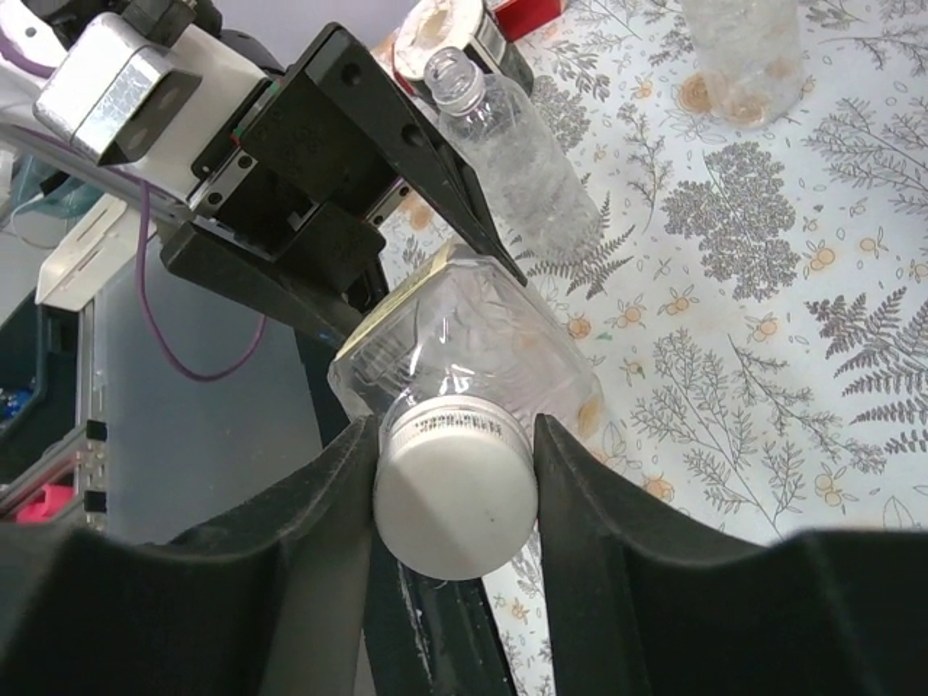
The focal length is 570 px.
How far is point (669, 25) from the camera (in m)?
0.500
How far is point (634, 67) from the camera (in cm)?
50.6
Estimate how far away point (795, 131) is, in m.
0.414
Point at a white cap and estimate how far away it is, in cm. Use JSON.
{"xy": [456, 492], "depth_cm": 13.2}
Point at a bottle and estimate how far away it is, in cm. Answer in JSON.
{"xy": [487, 119], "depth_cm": 33.9}
